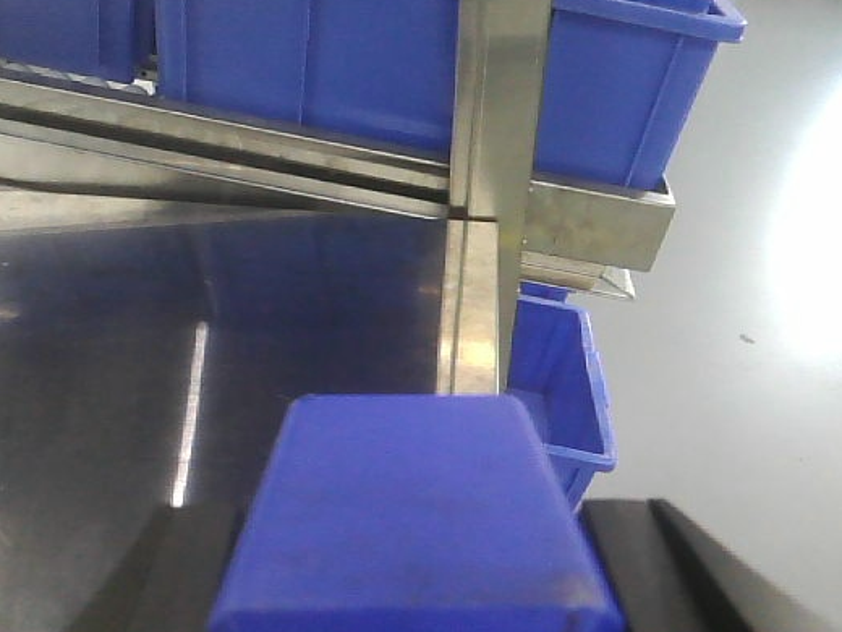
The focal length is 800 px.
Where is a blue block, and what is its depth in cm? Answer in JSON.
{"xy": [416, 603], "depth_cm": 7.3}
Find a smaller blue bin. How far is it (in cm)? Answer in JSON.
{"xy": [557, 380], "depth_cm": 116.8}
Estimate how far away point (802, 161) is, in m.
2.567
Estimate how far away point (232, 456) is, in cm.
42.9
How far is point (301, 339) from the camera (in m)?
0.521
